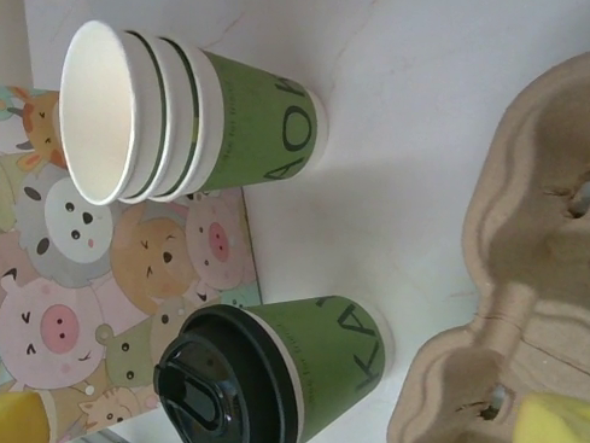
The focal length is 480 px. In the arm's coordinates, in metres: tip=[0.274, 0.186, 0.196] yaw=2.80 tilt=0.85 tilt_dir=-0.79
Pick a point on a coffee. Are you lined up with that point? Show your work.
Coffee: at (270, 380)
Spot straight below the gripper: (523, 302)
Gap right in the image ~ -0.083 m
Gap up in the image ~ -0.041 m
Image right, in the arm's axes = (cos(yaw), sin(yaw)) = (cos(2.80), sin(2.80)) = (-0.942, 0.335)
Image up, in the arm's axes = (-sin(yaw), cos(yaw)) = (-0.335, -0.942)
Move = gap right * image right + gap up * image up = -0.083 * (-0.942, 0.335) + (-0.041) * (-0.335, -0.942) = (0.092, 0.011) m
Goal = tip + move = (0.274, 0.186) + (0.092, 0.011) = (0.366, 0.197) m
Length of the move = sqrt(0.092**2 + 0.011**2) = 0.093 m
Lined up (within 0.02 m)? 0.093 >= 0.02, so no
